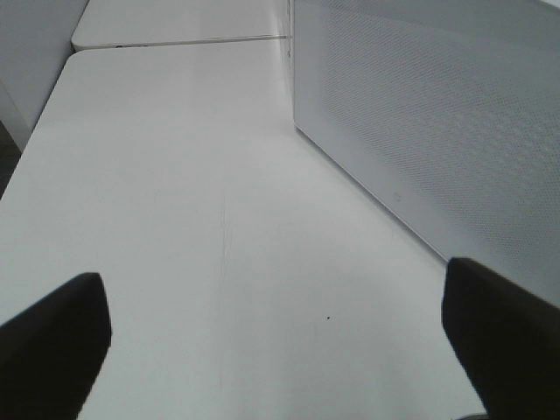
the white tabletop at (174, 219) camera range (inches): 18
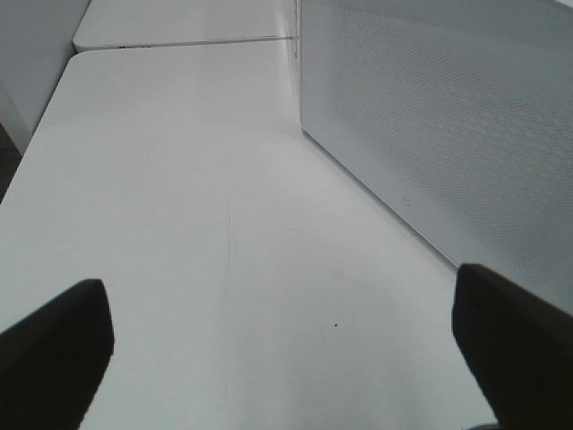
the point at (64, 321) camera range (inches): 4
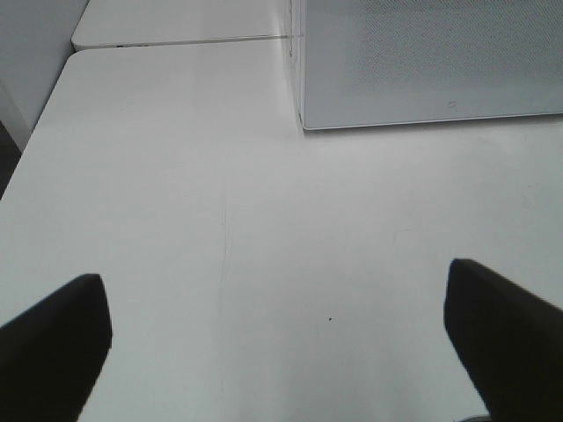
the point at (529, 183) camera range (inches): 19
